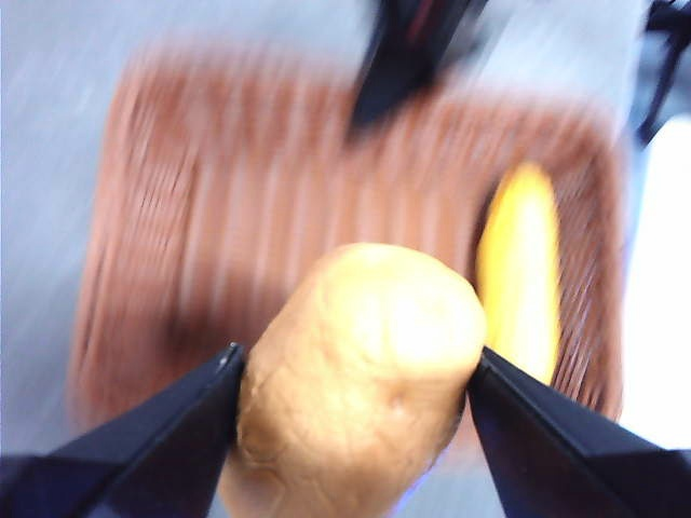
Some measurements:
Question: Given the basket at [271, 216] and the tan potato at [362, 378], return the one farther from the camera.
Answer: The basket

